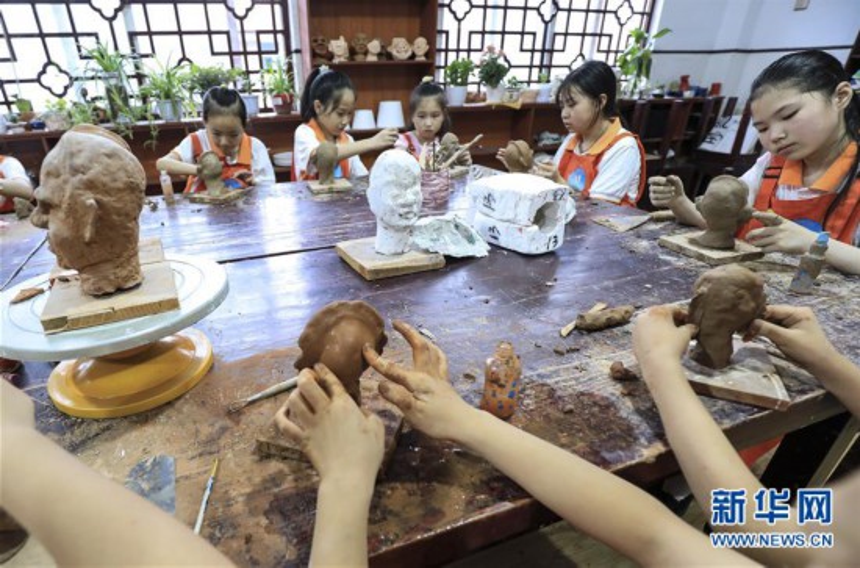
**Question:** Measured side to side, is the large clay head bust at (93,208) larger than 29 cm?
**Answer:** No.

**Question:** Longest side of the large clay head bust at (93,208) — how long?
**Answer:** ~21.8 cm.

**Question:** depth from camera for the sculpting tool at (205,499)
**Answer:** ~58.2 cm.

